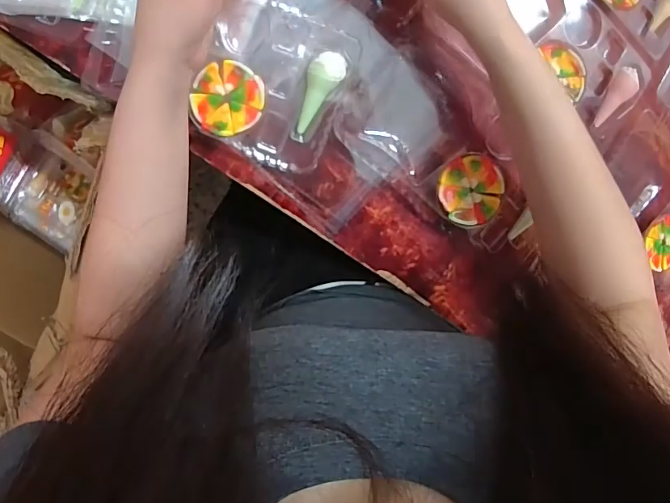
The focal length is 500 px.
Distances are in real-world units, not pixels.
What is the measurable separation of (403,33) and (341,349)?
258 mm

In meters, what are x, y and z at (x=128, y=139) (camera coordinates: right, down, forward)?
(-0.131, -0.071, 0.295)

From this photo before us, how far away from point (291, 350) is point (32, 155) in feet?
2.073

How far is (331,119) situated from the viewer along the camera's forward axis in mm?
388

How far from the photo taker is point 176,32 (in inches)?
10.50

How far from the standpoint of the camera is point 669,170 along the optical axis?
414mm

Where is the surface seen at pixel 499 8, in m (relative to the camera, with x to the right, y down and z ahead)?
(0.102, -0.141, 0.263)

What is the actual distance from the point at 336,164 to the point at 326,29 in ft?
0.358

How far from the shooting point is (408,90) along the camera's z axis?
0.383m

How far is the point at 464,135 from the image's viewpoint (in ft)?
1.300

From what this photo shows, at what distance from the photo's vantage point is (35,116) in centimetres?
64.6

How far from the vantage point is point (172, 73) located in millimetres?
282

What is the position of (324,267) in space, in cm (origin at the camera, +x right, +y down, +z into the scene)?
(-0.9, 1.4, 45.5)

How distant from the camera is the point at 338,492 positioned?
19.5cm

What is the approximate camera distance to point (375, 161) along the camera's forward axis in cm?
39.5
